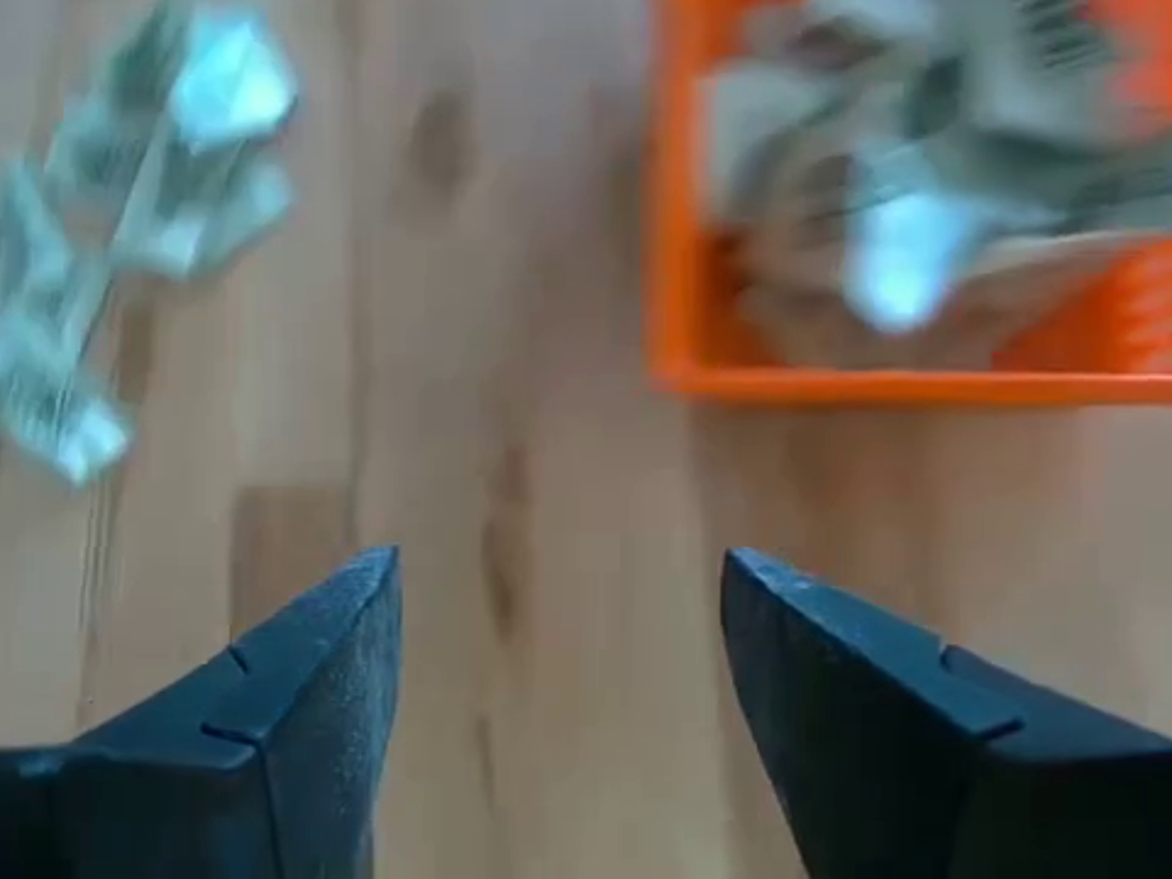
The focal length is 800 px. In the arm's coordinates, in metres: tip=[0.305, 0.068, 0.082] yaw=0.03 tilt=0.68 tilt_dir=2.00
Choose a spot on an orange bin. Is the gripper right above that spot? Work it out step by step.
Orange bin: at (1153, 340)
Where the gripper would land: (652, 611)
Offset right in the image ≈ 0.109 m
Offset up in the image ≈ 0.054 m
Image right, in the arm's axes = (cos(yaw), sin(yaw)) = (cos(0.03), sin(0.03)) = (1.000, 0.030)
Image up, in the arm's axes = (-sin(yaw), cos(yaw)) = (-0.030, 1.000)
Move = offset right × image right + offset up × image up = 0.109 × (1.000, 0.030) + 0.054 × (-0.030, 1.000) = (0.107, 0.057) m
Goal = tip + move = (0.305, 0.068) + (0.107, 0.057) = (0.412, 0.125) m
Length of the move = √(0.107² + 0.057²) = 0.121 m
Lined up (within 0.02 m)? 0.121 ≥ 0.02, so no
